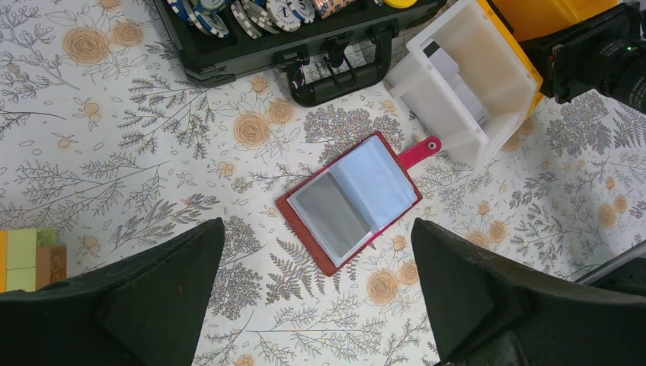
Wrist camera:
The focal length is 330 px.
Out of the spot at pixel x=613, y=52 and the spot at pixel x=549, y=92, closest to the camera is the spot at pixel x=613, y=52.
Along the camera's viewing axis, the spot at pixel x=27, y=155 is 302 millimetres out.
From where the picture was taken, the spot at pixel x=206, y=287 is about 126 millimetres away.
As far as I can tell, the spot at pixel x=305, y=209 is 363 millimetres from the camera.
From where the picture was taken, the spot at pixel x=203, y=239 is about 122 millimetres away.
The spot at pixel x=241, y=169 appears at a camera distance of 358 millimetres.
